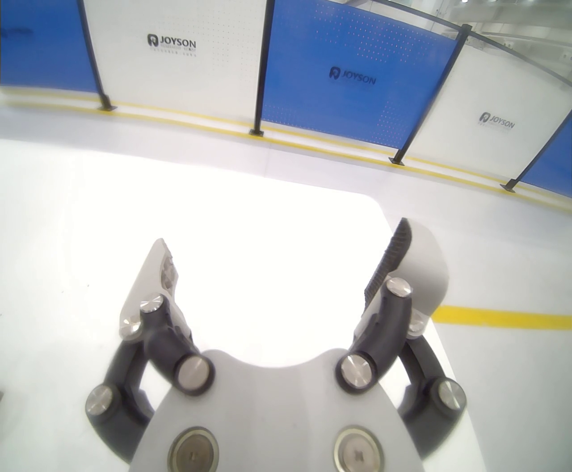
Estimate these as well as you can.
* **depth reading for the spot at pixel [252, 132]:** 7 feet
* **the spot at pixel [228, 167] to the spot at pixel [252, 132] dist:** 2 feet
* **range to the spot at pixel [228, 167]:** 5 feet
